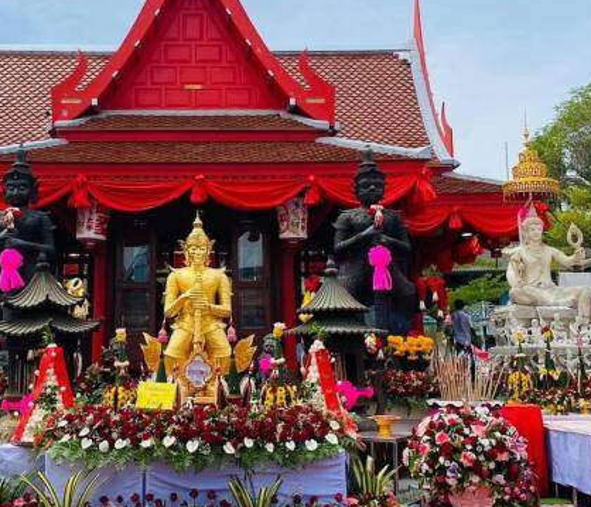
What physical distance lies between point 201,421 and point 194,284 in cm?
327

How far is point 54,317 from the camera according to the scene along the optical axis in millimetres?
10128

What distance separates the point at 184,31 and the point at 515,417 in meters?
9.89

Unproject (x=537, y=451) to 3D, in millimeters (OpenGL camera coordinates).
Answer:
(2531, -2065, -10007)

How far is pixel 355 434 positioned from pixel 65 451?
2.45 metres

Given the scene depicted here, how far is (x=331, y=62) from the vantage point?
64.1 ft

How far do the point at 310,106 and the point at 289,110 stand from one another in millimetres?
479

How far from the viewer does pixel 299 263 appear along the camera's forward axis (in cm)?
1607

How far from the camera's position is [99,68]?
1838 cm

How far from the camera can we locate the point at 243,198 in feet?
43.5

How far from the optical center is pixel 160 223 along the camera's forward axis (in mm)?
14806

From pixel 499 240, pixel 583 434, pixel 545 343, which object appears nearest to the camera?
pixel 583 434

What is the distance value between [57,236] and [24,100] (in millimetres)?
3661

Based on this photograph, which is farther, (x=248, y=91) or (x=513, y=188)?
(x=248, y=91)

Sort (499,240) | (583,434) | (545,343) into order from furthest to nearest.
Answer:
(499,240) → (545,343) → (583,434)

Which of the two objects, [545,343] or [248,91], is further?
[248,91]

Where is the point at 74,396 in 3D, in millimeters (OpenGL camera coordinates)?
(-2077, -1340, -8482)

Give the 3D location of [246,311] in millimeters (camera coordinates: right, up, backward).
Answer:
(-794, -929, -14712)

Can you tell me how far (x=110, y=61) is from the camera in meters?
15.6

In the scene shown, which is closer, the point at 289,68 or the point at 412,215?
the point at 412,215

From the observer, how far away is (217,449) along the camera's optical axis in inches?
276

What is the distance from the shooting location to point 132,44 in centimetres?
1579

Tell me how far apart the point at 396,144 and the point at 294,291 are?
13.2ft
